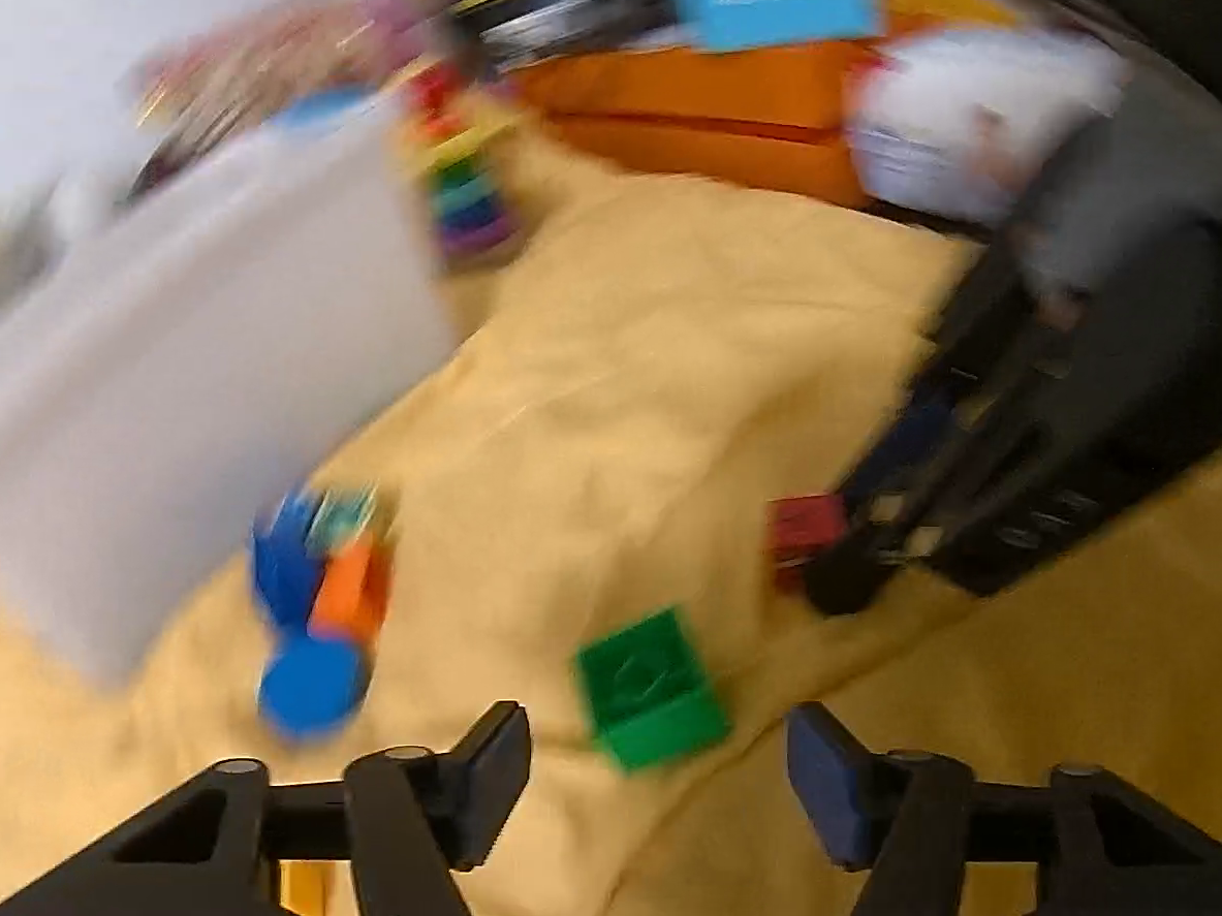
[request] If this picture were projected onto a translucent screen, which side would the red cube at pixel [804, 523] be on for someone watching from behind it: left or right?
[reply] Left.
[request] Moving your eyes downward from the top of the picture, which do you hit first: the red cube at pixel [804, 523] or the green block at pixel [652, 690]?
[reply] The red cube.
